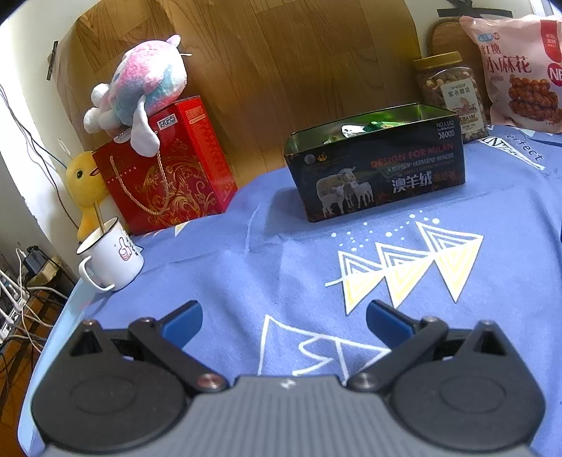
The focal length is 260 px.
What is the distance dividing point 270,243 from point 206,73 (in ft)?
1.139

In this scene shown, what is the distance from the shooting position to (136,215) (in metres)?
0.420

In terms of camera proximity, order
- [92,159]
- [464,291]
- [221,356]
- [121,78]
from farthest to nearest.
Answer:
[92,159], [121,78], [221,356], [464,291]

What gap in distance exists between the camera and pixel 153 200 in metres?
0.402

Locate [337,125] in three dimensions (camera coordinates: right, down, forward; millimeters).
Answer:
(72, -167, 346)

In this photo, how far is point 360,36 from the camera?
332 mm

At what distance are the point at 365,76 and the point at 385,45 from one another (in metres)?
0.074

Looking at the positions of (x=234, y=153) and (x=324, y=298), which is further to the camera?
(x=234, y=153)

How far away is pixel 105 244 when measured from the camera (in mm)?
295

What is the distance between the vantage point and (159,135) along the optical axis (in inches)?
13.36

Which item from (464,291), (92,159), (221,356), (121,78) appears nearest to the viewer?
(464,291)

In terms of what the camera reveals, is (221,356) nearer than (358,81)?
Yes

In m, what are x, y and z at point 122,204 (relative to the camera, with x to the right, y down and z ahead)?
(-0.302, -0.067, 0.408)

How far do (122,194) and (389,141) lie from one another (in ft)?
1.412

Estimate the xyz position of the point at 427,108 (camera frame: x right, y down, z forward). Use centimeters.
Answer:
(19.2, -18.2, 28.6)

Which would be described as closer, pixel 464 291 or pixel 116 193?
pixel 464 291

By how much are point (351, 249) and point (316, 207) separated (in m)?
0.073

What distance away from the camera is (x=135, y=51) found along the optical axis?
271 mm

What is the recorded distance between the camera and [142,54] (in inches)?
10.63

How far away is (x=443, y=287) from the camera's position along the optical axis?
0.167 meters

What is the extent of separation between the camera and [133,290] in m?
0.312

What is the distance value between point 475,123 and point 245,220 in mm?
401
